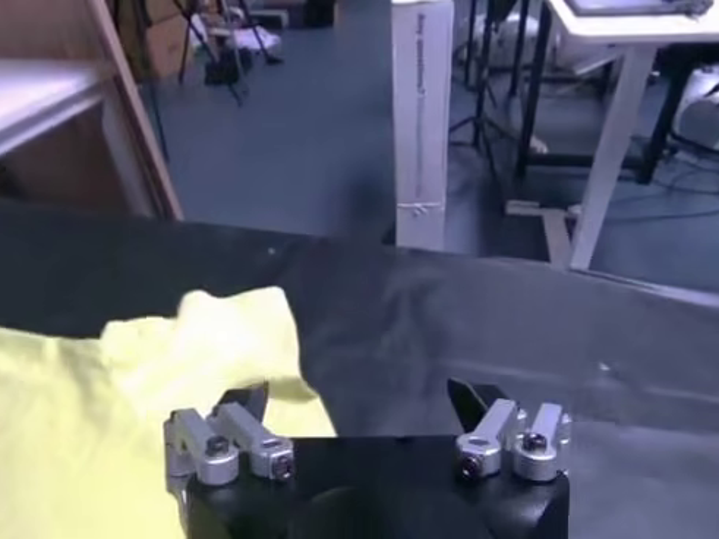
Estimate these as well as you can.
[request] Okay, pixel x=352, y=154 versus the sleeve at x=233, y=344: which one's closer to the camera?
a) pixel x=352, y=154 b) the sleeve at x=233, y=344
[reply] b
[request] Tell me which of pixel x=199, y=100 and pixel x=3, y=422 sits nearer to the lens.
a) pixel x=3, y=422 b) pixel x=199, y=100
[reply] a
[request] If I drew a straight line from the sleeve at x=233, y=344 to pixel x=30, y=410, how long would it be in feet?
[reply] 0.5 ft.
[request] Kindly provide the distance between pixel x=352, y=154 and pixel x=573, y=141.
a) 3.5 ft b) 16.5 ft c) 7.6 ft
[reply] a
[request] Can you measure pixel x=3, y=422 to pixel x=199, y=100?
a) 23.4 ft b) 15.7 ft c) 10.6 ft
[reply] c
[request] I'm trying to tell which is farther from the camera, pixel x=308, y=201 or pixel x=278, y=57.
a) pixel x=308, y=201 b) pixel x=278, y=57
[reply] b
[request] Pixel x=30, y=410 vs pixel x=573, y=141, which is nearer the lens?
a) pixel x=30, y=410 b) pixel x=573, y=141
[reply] a
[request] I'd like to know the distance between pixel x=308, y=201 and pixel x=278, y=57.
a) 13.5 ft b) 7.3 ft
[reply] b
